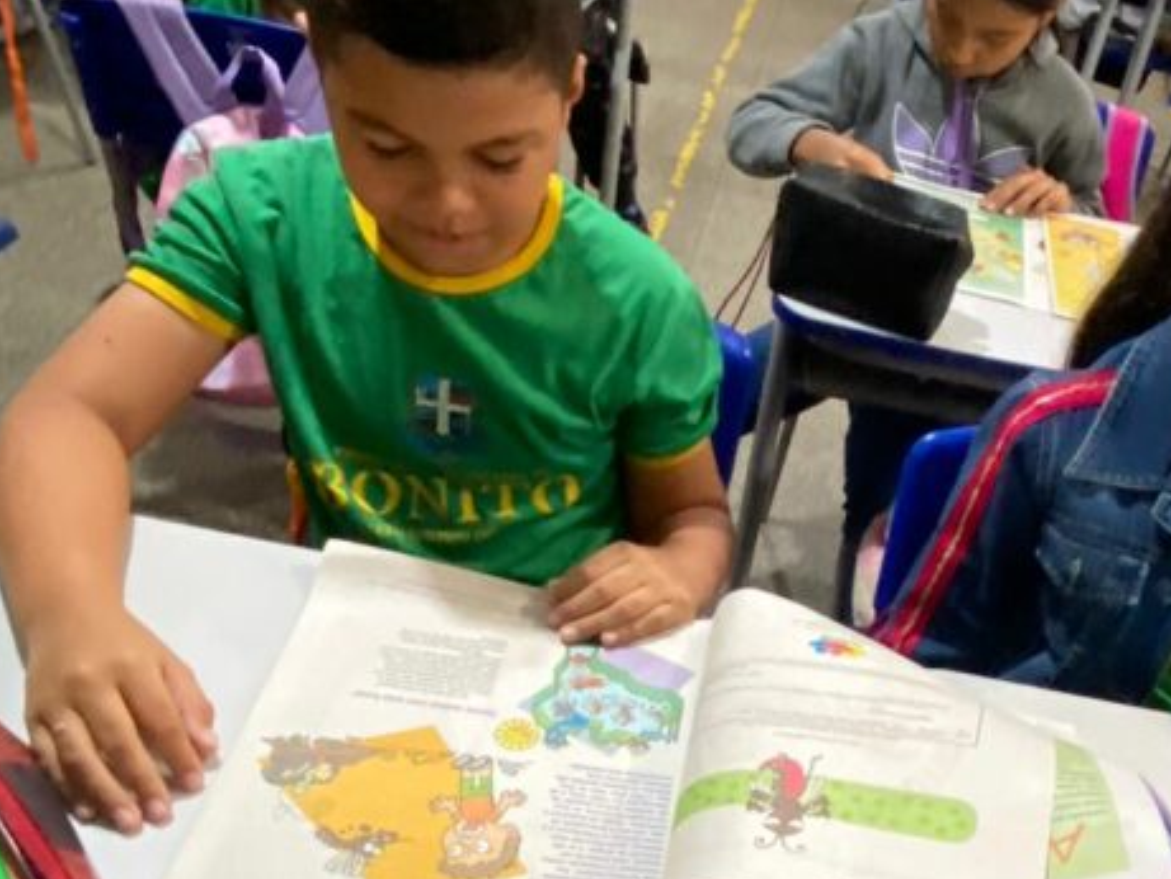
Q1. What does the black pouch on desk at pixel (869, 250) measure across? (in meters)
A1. 0.161 m

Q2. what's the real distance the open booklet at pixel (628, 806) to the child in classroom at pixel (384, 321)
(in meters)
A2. 0.370 m

